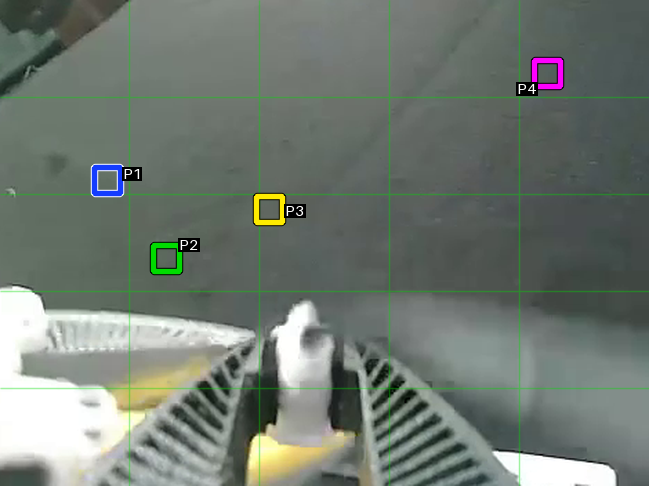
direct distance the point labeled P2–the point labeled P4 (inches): 9.5
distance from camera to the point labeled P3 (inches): 14.3
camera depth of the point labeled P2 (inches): 14.4
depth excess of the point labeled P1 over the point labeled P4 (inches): 3.2
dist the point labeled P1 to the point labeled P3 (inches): 5.7
